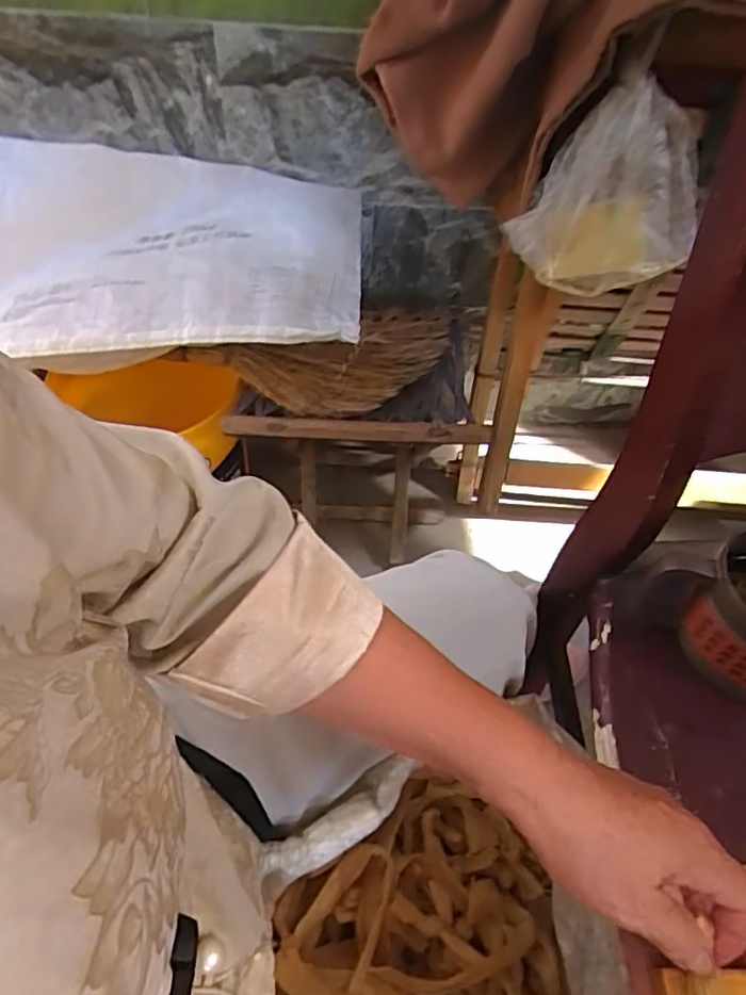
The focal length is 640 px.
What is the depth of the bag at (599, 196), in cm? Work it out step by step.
Edges: (684, 110), (542, 285)
True size ≈ 22.1 cm
Size in the image = √((684 − 542)² + (285 − 110)²) = 225 px
Distance from the camera = focal length × true size / size in the image = 640 × 22.1 / 225 = 62.9 cm
